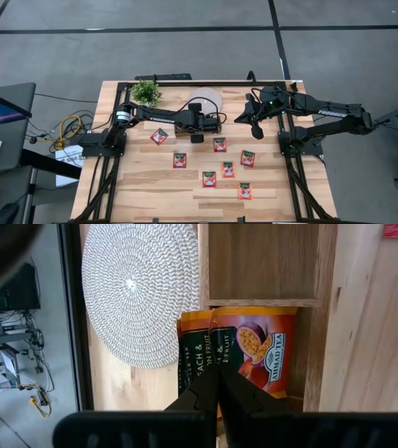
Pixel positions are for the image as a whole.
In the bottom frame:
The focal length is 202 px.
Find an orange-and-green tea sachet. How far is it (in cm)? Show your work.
Location: (196, 351)
Edges: (184, 348), (210, 347)
Size in pixels = sqrt((210 - 184)^2 + (348 - 347)^2) = 26 px
Physical size: about 1.6 cm
Depth = focal length * physical size / size in pixels = 202 * 1.6 / 26 = 12.4 cm
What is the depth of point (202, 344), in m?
0.125
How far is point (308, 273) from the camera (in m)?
0.140
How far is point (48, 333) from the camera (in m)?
2.031
